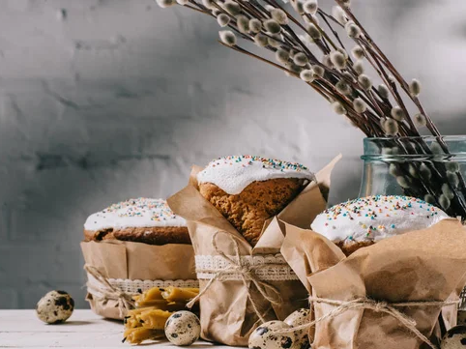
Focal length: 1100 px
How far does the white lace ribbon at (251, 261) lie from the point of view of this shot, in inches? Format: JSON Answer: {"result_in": 34.2}
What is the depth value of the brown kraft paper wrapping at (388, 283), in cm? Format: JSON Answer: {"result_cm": 78.4}
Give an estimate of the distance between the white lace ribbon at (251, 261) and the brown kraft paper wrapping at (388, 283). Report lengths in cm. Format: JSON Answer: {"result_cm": 12.8}
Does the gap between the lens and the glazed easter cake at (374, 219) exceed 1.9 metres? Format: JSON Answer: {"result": false}
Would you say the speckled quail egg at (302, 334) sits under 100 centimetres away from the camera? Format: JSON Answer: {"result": true}
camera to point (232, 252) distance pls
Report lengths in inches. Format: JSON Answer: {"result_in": 34.5}
